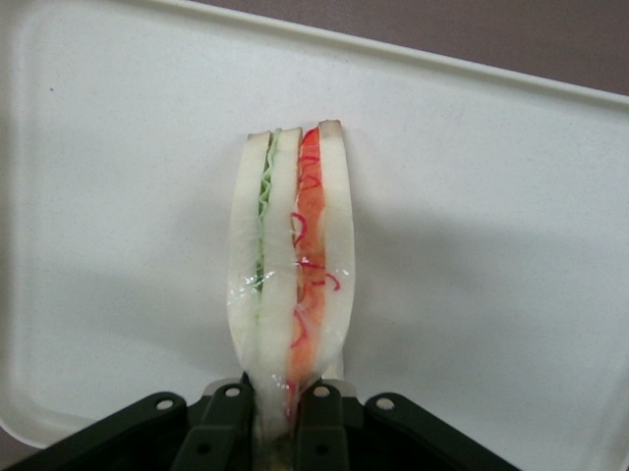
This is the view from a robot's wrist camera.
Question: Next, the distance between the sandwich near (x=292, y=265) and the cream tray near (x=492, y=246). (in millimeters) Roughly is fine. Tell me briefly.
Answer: 120 millimetres or so.

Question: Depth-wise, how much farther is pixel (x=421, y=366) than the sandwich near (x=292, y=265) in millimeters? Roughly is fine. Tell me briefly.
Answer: Just about 80 millimetres.

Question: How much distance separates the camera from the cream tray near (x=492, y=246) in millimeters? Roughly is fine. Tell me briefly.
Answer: Depth: 203 millimetres.

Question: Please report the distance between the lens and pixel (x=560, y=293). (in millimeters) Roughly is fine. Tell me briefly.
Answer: Looks like 207 millimetres.

